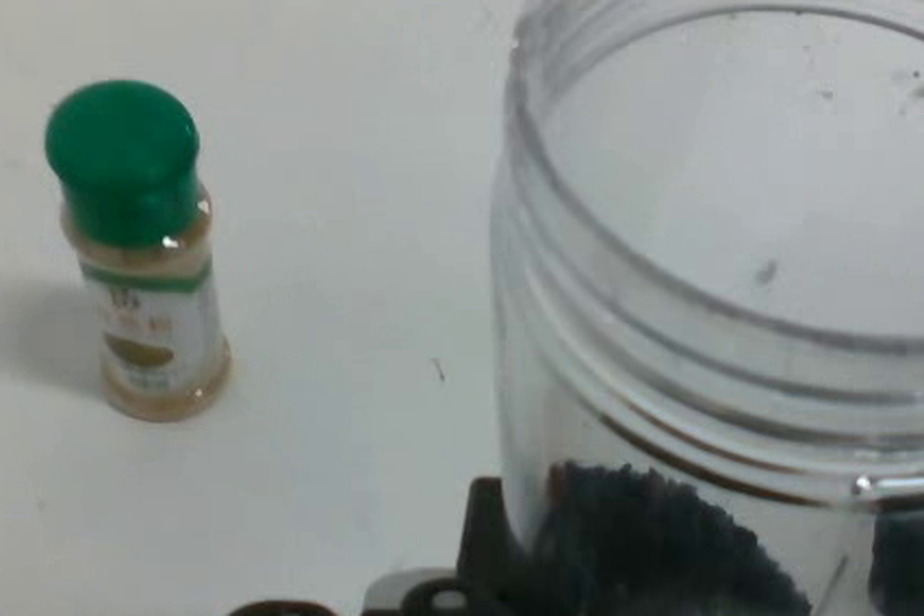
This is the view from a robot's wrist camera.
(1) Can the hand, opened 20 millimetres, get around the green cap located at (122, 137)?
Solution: no
